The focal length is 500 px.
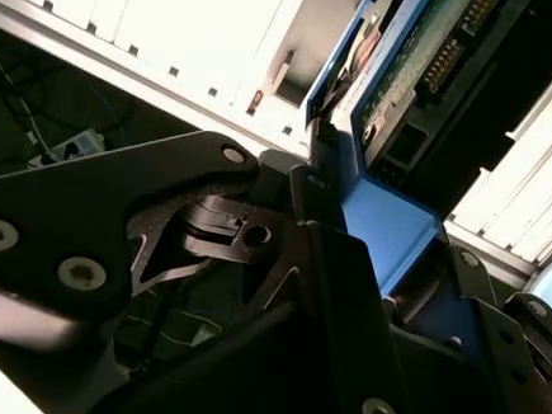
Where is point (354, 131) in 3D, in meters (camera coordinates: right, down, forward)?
(0.023, -0.022, 0.146)

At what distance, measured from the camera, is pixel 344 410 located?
64 mm

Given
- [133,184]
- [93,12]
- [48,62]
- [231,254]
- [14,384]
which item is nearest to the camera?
[14,384]

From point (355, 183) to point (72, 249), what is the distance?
0.069m

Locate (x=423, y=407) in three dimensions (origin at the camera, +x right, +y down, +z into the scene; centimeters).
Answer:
(2.3, 3.1, 7.6)

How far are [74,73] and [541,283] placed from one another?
49.53 inches

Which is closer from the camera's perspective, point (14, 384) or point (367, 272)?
point (14, 384)

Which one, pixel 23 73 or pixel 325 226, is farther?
pixel 23 73

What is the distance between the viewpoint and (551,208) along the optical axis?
0.509 m

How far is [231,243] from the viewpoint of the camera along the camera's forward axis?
11.1cm

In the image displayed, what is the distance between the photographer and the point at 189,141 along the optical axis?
10.9cm

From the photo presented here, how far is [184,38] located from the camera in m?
0.466

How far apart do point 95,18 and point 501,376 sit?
47.6 cm

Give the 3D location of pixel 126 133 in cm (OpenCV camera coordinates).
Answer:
(-41.1, -20.2, 143.7)

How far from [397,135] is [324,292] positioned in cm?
5.6

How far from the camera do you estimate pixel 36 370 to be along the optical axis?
68 millimetres

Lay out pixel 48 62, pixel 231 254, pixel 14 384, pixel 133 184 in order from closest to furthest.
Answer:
pixel 14 384 < pixel 133 184 < pixel 231 254 < pixel 48 62

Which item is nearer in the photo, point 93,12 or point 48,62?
point 93,12

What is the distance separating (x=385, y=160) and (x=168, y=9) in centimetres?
38.8

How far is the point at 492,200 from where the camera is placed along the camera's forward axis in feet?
1.678

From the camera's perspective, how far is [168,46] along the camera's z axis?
471 millimetres

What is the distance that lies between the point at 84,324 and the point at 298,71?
421 millimetres

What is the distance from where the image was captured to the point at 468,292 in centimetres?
10.9
